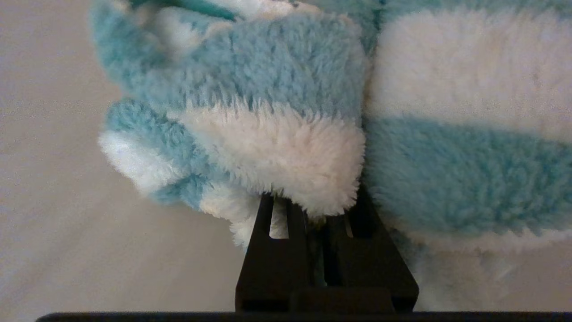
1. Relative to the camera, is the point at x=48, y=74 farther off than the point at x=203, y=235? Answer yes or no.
Yes
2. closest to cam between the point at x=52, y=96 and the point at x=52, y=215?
The point at x=52, y=215
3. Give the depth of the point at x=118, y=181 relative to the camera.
140 mm
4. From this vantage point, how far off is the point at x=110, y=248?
125 mm
